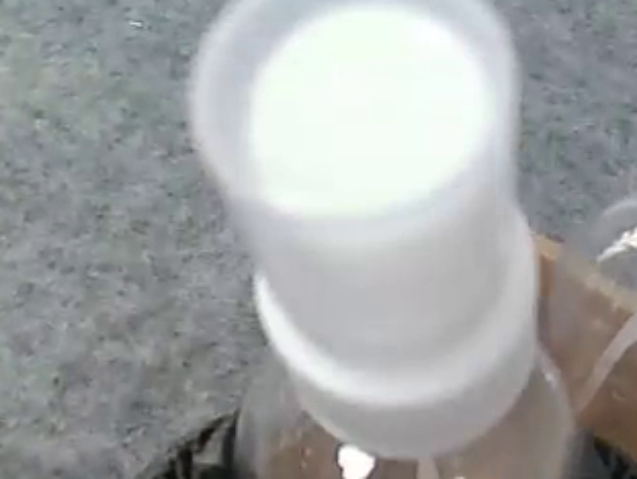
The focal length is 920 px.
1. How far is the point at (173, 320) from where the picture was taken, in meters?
~0.236 metres
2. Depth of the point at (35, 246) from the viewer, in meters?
~0.248 metres
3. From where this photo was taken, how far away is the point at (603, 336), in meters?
~0.133 metres
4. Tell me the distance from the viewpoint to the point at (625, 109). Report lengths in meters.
~0.284 metres
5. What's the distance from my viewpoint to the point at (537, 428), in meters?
~0.106 metres
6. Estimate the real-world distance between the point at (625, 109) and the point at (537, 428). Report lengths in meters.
~0.202 metres
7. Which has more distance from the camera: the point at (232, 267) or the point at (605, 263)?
the point at (232, 267)
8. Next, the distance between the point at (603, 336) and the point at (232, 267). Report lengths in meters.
~0.131 metres
